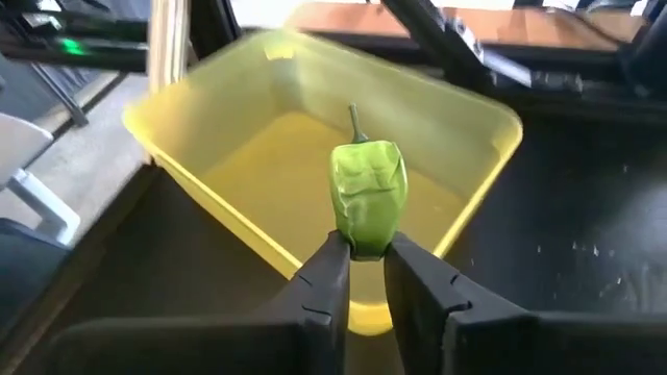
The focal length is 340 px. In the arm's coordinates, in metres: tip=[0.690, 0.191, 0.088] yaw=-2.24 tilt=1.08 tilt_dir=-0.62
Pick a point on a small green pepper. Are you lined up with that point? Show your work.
Small green pepper: pixel (367, 198)
Where the gripper would land, going straight down: (372, 246)
Offset right in the picture ≈ -0.001 m
Offset up in the picture ≈ -0.002 m
Picture right, in the arm's axes = (cos(yaw), sin(yaw)) = (cos(-2.24), sin(-2.24)) = (-0.620, -0.784)
Picture up, in the arm's axes = (-sin(yaw), cos(yaw)) = (0.784, -0.620)
Move = offset right × picture right + offset up × picture up = -0.001 × (-0.620, -0.784) + (-0.002) × (0.784, -0.620) = (-0.001, 0.002) m
Goal = tip + move = (0.690, 0.191) + (-0.001, 0.002) = (0.689, 0.193) m
Distance to move = √((-0.001)² + 0.002²) = 0.002 m
Lined up (within 0.02 m)? 0.002 < 0.02, so yes
